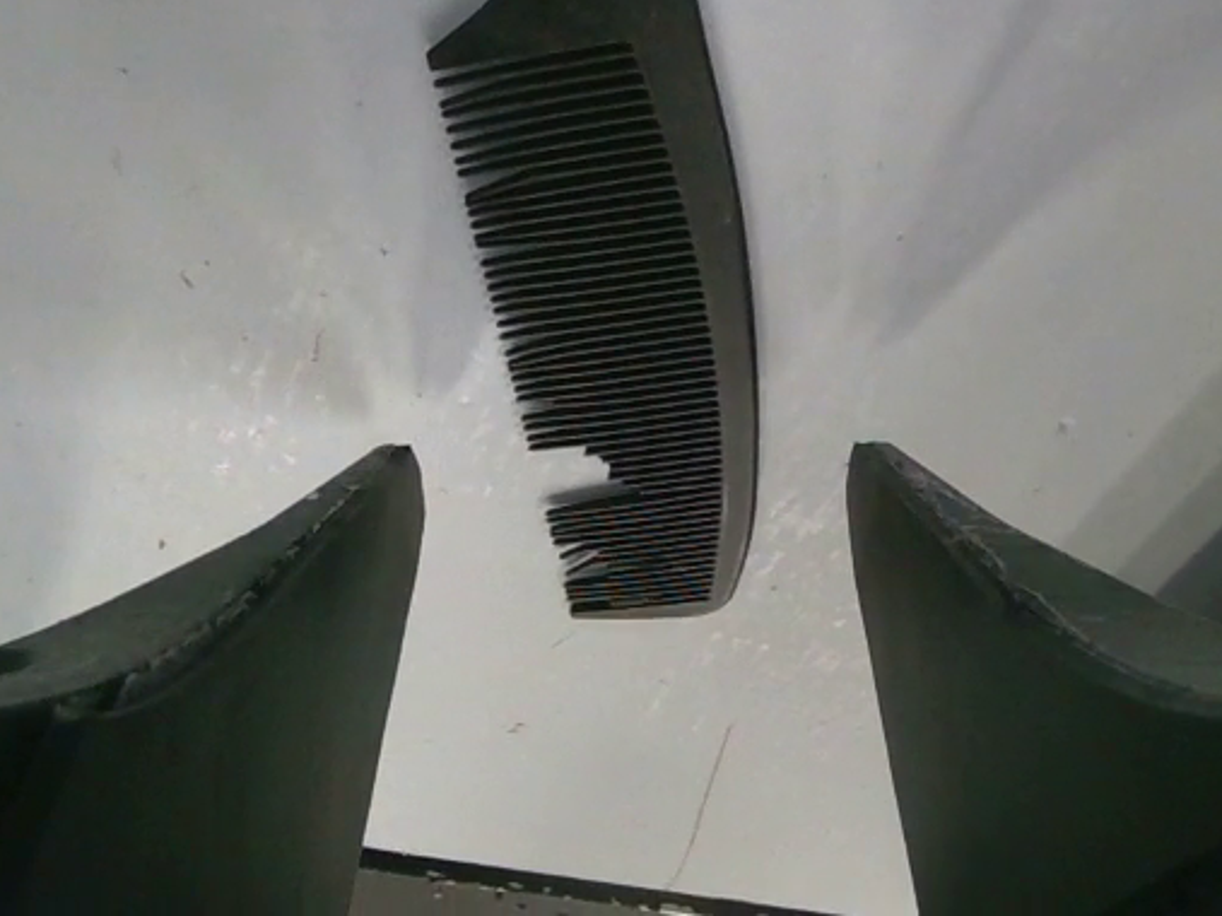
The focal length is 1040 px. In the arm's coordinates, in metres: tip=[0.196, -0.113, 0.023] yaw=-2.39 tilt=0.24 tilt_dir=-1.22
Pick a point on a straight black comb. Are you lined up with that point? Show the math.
Straight black comb: at (572, 71)
Spot straight below the gripper: (621, 404)
Gap right in the image: about -0.005 m
Gap up in the image: about 0.054 m
Image right, in the arm's axes = (cos(yaw), sin(yaw)) = (cos(-2.39), sin(-2.39)) = (-0.731, -0.683)
Image up, in the arm's axes = (-sin(yaw), cos(yaw)) = (0.683, -0.731)
Move = gap right * image right + gap up * image up = -0.005 * (-0.731, -0.683) + 0.054 * (0.683, -0.731) = (0.041, -0.036) m
Target = tip + move = (0.196, -0.113) + (0.041, -0.036) = (0.237, -0.149) m
Length of the move = sqrt(0.041^2 + (-0.036)^2) = 0.055 m
Lined up (within 0.02 m)? 0.055 >= 0.02, so no
